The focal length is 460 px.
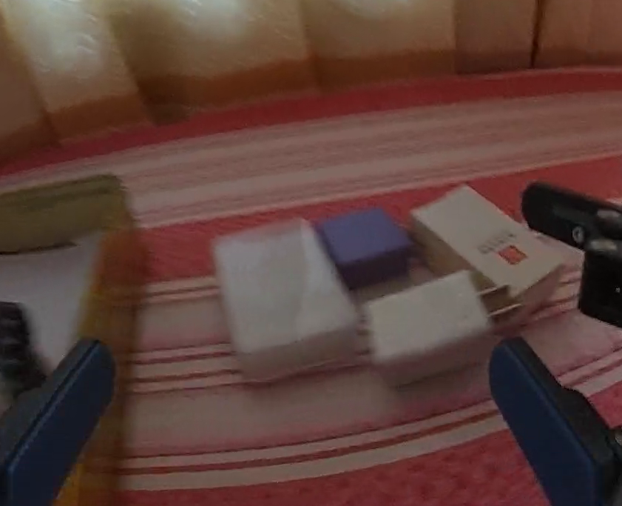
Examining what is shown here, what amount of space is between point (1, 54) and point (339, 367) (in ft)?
1.224

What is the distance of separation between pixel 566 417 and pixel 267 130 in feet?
1.094

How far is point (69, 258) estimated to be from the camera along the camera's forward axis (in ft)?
0.816

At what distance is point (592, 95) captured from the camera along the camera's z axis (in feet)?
1.277

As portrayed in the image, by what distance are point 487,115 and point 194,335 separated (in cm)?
30.0

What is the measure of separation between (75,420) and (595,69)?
59.9 centimetres

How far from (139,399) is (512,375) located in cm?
15.6

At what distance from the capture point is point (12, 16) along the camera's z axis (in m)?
0.278

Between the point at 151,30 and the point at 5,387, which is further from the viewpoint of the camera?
the point at 151,30

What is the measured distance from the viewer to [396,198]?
0.281m

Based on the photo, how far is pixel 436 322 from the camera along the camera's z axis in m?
0.173

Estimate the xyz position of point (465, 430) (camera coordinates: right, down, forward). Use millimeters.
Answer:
(61, 72, 163)

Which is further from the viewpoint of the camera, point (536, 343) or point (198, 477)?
point (536, 343)

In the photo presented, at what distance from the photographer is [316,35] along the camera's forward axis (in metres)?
0.382

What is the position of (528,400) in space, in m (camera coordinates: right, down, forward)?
(0.048, 0.033, 0.088)

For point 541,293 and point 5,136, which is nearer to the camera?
point 541,293

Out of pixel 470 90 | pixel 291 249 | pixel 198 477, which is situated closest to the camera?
pixel 198 477

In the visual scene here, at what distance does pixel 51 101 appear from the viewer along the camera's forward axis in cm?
34.5

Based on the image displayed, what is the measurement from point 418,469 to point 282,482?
5.1cm

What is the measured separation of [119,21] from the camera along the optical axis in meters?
0.336

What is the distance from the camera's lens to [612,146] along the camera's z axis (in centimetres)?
31.3

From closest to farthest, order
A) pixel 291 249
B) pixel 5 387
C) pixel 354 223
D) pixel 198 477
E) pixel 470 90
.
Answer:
pixel 5 387 → pixel 198 477 → pixel 291 249 → pixel 354 223 → pixel 470 90

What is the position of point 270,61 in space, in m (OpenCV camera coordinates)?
(-0.036, -0.170, 0.377)
